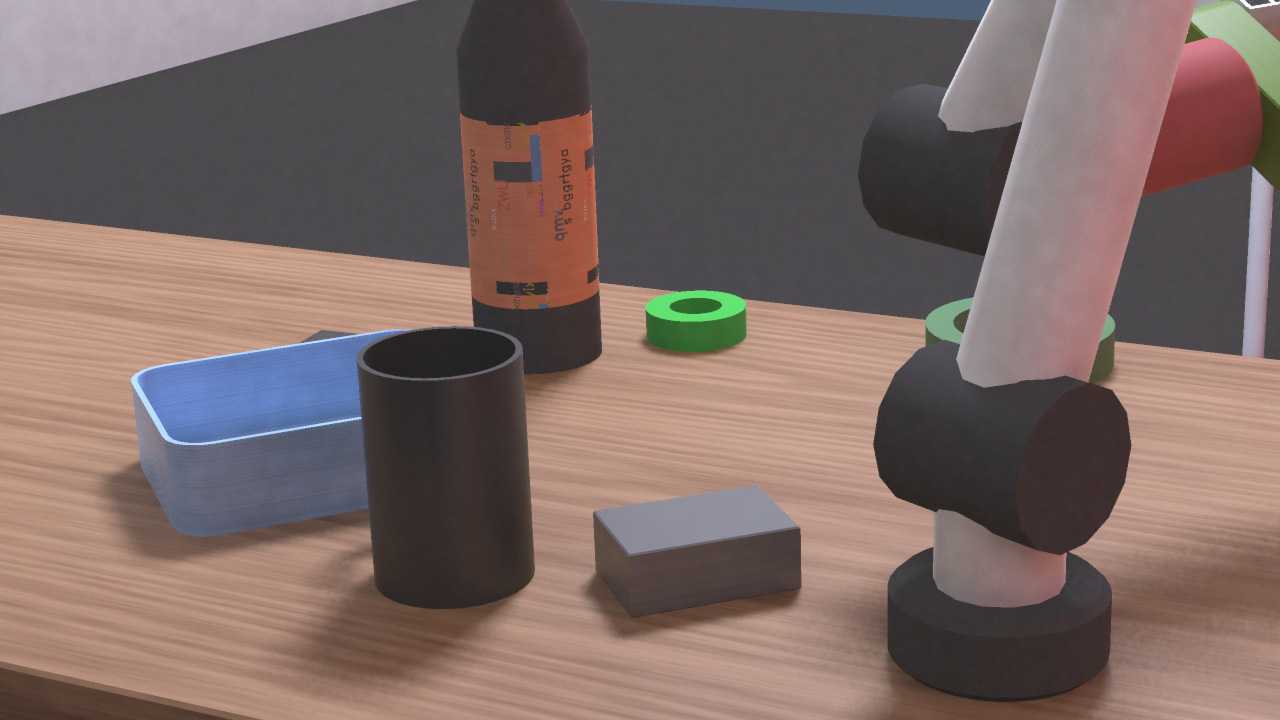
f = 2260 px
[request] Say the depth of the mug located at (x=447, y=466).
[reply] roughly 100.2 centimeters
[request] The box located at (x=696, y=550) and the tray located at (x=262, y=462): distance?
[reply] roughly 23.7 centimeters
[request] Quick one: depth of the tray located at (x=262, y=462)?
[reply] roughly 111.1 centimeters
[request] What is the depth value of the box located at (x=696, y=550)?
[reply] roughly 100.8 centimeters
[request] Do you think the spot at (x=355, y=402) or the spot at (x=1114, y=317) is closer to the camera?
[reply] the spot at (x=355, y=402)
